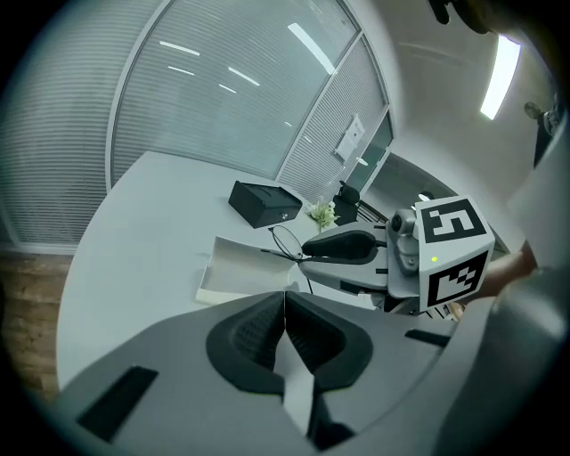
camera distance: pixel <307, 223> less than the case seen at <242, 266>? no
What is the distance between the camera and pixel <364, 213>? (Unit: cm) 308.2
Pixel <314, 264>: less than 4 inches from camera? no
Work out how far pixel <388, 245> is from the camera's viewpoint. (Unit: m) 0.126
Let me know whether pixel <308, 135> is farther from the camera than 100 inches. no
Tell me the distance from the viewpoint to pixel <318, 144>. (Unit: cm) 115.0
